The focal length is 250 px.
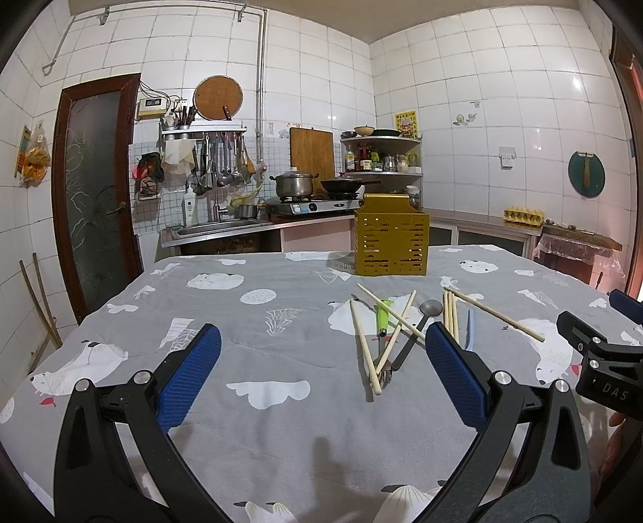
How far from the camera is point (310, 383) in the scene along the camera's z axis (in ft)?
0.710

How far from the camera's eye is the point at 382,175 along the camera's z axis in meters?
2.230

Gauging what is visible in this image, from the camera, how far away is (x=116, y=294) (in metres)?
1.229

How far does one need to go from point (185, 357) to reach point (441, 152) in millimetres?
2323

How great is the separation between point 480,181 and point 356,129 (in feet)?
3.768

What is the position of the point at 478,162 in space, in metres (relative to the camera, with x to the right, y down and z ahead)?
(1.278, -0.767, 1.630)

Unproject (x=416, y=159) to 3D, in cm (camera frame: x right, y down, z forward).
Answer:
(88.0, -89.6, 206.1)

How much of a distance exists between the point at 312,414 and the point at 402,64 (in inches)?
110.92

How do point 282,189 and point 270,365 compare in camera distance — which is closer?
point 270,365

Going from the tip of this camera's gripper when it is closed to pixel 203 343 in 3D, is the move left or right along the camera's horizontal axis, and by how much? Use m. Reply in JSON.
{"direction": "left", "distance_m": 0.047}

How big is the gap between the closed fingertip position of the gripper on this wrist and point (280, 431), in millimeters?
112

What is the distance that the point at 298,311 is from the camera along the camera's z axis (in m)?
0.364

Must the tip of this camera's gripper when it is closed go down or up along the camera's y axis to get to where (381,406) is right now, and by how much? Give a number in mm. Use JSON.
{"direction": "down", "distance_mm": 95}

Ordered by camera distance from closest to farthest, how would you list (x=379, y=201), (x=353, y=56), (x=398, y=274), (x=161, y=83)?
(x=398, y=274)
(x=379, y=201)
(x=161, y=83)
(x=353, y=56)

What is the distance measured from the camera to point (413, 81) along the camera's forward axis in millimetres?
1859

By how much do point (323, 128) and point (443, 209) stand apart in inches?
50.49

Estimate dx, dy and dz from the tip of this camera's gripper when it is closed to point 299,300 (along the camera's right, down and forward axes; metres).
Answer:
(-0.035, 0.037, 0.267)

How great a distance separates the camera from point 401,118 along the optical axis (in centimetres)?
210.4

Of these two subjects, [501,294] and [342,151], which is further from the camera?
[342,151]

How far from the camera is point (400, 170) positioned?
204.0cm

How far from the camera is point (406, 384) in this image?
20.6 cm

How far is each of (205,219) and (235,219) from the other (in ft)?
0.681

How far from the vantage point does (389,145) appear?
2069mm

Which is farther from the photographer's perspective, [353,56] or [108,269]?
[353,56]

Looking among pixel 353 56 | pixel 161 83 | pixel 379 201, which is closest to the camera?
pixel 379 201

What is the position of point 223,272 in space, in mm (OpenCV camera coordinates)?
(-218, 37, 523)

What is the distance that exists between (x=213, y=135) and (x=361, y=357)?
1.653m
